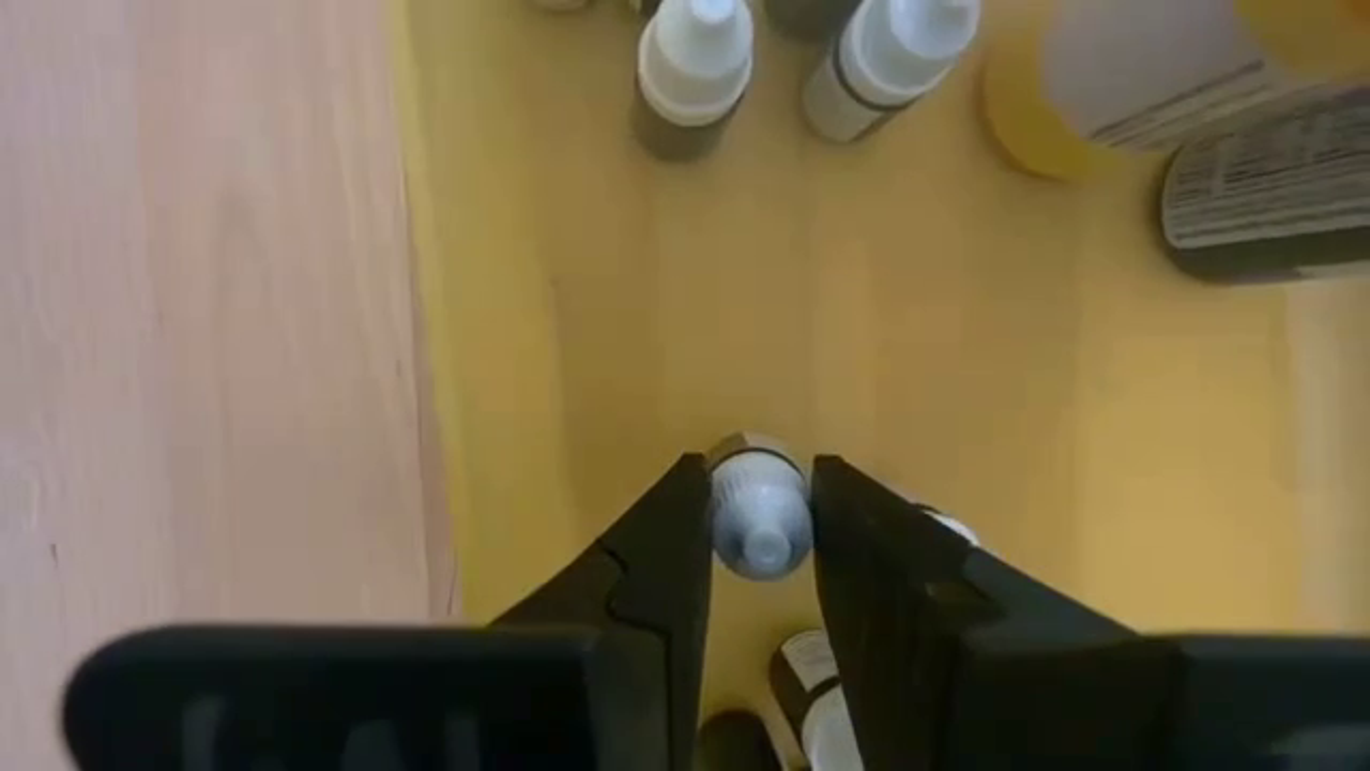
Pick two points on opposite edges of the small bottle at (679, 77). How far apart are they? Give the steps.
True span: about 1.7 cm
Edge pixels: (638, 73), (746, 84)
Span in the image = sqrt((746 - 638)^2 + (84 - 73)^2) = 109 px
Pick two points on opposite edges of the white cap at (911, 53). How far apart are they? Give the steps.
True span: about 2.0 cm
Edge pixels: (842, 53), (962, 53)
Span in the image = 962 - 842 = 120 px
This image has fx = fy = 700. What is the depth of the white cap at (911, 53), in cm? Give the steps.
Distance from the camera = focal length * true span / span in the image = 700 * 2.0 / 120 = 11.7 cm
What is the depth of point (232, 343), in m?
0.130
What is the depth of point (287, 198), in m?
0.130
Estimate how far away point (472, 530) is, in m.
0.138
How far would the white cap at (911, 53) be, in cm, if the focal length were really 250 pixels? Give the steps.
Distance from the camera = focal length * true span / span in the image = 250 * 2.0 / 120 = 4.2 cm
